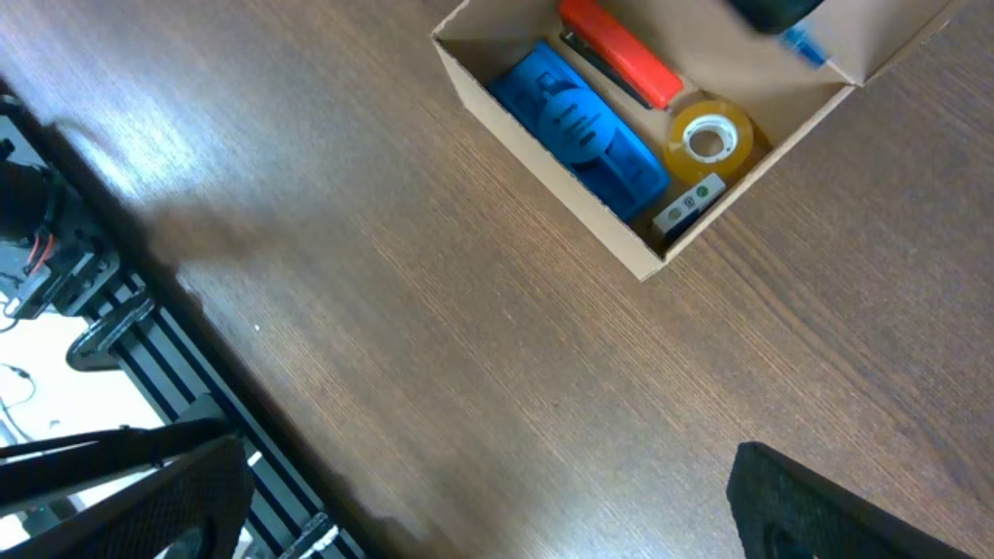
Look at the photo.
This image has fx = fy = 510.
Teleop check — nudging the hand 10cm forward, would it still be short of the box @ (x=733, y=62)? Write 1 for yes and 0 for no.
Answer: 1
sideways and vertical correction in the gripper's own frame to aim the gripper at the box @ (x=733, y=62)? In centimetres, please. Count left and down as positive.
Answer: -15.2, -6.3
